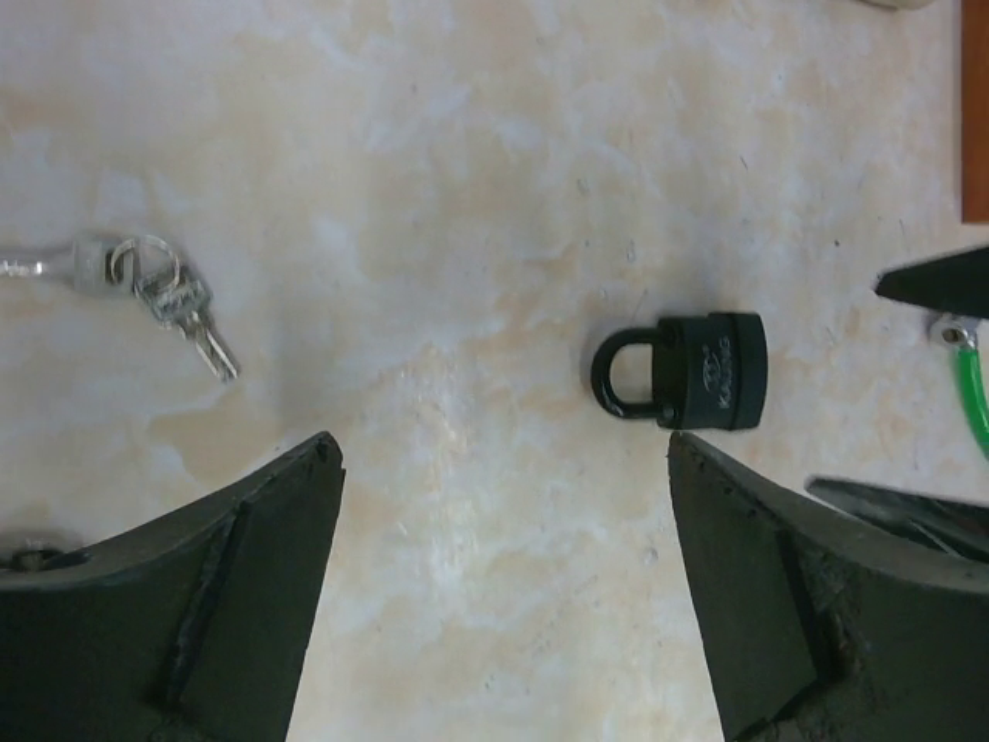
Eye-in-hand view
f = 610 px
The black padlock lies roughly 0.153 m from the fingertips.
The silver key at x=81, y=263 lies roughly 0.140 m from the fingertips.
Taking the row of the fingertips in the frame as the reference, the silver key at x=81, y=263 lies above it.
